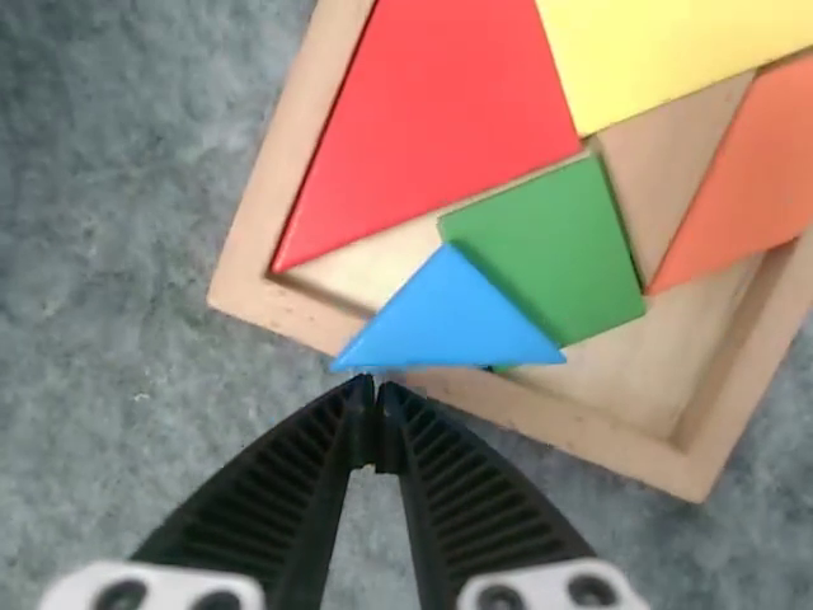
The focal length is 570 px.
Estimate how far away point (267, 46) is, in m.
0.121
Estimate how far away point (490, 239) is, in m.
0.119
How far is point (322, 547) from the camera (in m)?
0.094
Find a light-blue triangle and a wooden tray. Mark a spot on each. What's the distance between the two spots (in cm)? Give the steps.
Light-blue triangle: at (447, 328), depth ≈ 11.8 cm
Wooden tray: at (250, 273), depth ≈ 11.9 cm
Offset across the image ≈ 4.2 cm
Depth offset = 11.9 - 11.8 = 0.1 cm
Total distance = √(offset across the image² + depth offset²) = √(4.2² + 0.1²) = 4.2 cm
